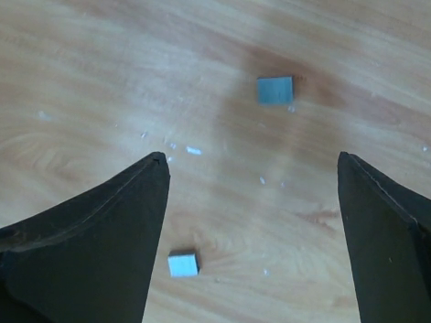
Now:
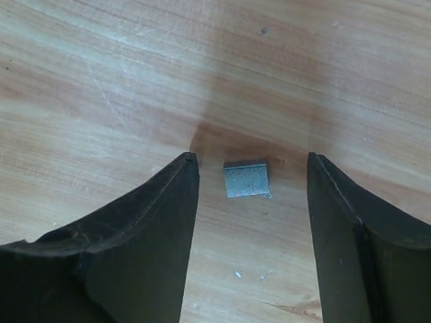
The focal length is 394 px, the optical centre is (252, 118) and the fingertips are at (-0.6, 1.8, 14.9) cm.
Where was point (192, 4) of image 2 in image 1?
out of view
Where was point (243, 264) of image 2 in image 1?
[267, 171]
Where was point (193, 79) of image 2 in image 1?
[237, 6]
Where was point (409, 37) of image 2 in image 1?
out of view
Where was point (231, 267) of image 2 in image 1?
[255, 173]
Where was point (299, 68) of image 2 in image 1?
[321, 0]
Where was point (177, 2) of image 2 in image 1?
out of view
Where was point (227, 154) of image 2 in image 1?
[261, 70]
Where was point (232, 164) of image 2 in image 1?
[264, 78]
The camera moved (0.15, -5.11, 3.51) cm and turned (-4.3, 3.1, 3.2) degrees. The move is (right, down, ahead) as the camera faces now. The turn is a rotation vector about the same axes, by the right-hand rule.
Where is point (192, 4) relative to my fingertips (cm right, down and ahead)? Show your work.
Same point in image 1: out of view, so can't triangulate
Depth ≈ 13.5 cm
Right of the camera = (x - centre x) × depth / focal length = (192 - 252) × 13.5 / 394 = -2.1 cm
Down from the camera = (y - centre y) × depth / focal length = (4 - 118) × 13.5 / 394 = -3.9 cm
From the fingertips = (right, down, depth) - fingertips = (-2.1, -3.9, 13.5) - (-0.6, 1.8, 14.9) = (-1.5, -5.7, -1.4) cm
Between the fingers? no
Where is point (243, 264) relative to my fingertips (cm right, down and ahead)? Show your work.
Same point in image 1: (267, 171)
Lens distortion: small
Corrected for the turn = (267, 171) rotated by (4.3, -3.1, -3.2) degrees = (248, 141)
Shift in y = 141 - 264 = -123 px
Pixels from centre = 141 - 118 = 23 px
Depth = (focal length × move down - pixels from centre × move ahead) / shift = (394 × (-5.11) - 23 × 3.51) / (-123) = (-2013.34 - 80.73) / (-123) = -2094.07 / (-123) = 17.0 cm
Right of the camera = (x - centre x) × depth / focal length = (243 - 252) × 17.0 / 394 = -0.4 cm
Down from the camera = (y - centre y) × depth / focal length = (264 - 118) × 17.0 / 394 = 6.3 cm
From the fingertips = (right, down, depth) - fingertips = (-0.4, 6.3, 17.0) - (-0.6, 1.8, 14.9) = (0.2, 4.5, 2.1) cm
Between the fingers? no
